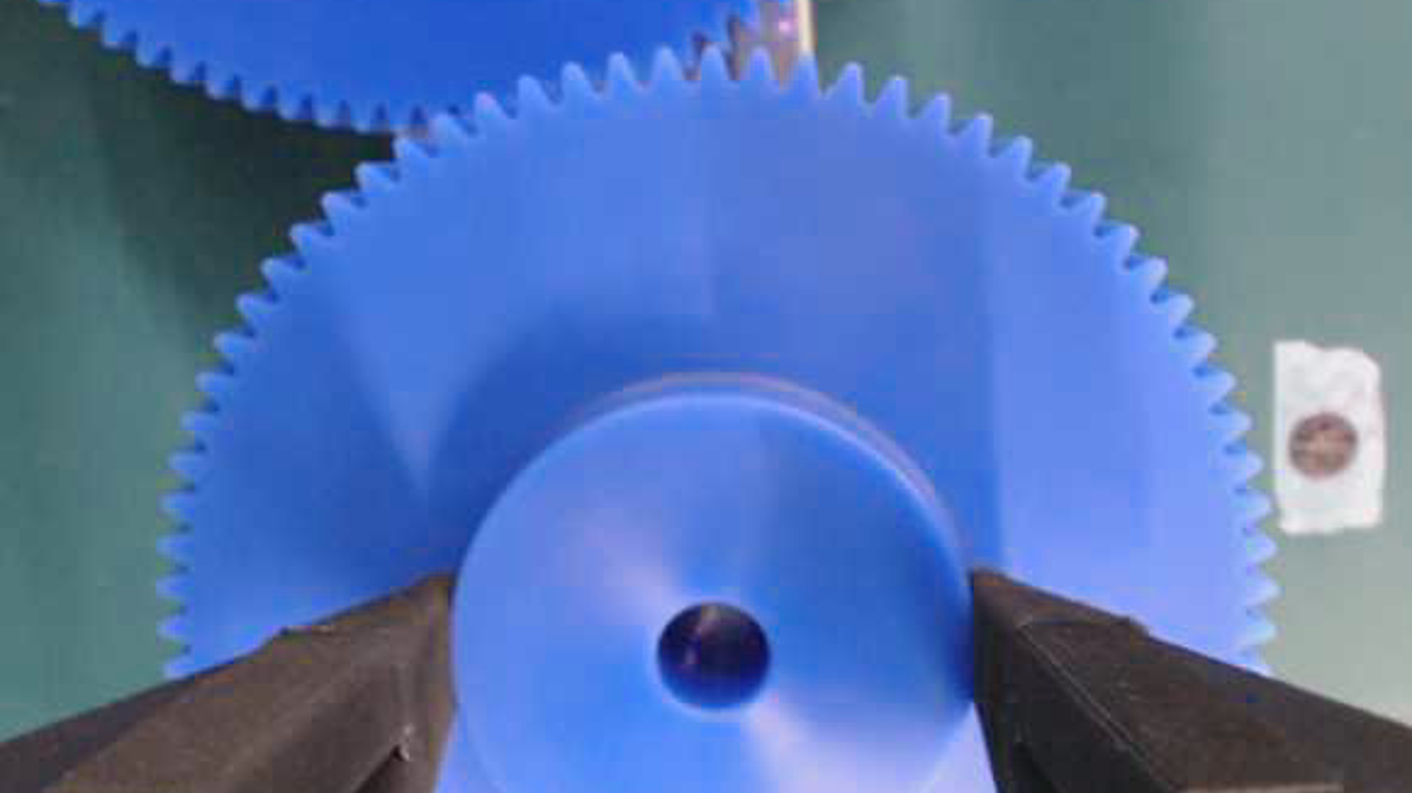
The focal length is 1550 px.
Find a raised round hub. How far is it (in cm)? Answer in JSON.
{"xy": [714, 660], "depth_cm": 15.1}
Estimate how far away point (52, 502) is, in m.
0.271
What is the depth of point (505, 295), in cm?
15.0
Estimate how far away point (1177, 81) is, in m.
0.244
